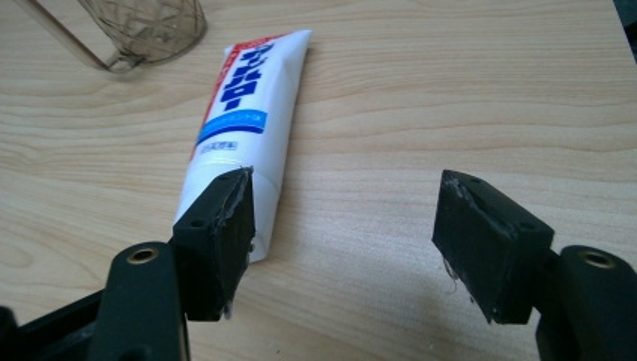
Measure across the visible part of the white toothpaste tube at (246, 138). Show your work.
True size ≈ 3.8 cm
Edge pixels: (201, 129), (286, 147)
Size in pixels = √((286 − 201)² + (147 − 129)²) = 87 px
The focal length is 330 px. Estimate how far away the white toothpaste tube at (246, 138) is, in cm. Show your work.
Depth = focal length × true size ÷ size in pixels = 330 × 3.8 ÷ 87 = 14.4 cm
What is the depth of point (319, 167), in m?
0.163
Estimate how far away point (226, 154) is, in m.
0.126
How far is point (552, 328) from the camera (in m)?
0.063
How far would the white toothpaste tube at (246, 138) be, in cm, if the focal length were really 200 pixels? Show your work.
Depth = focal length × true size ÷ size in pixels = 200 × 3.8 ÷ 87 = 8.7 cm
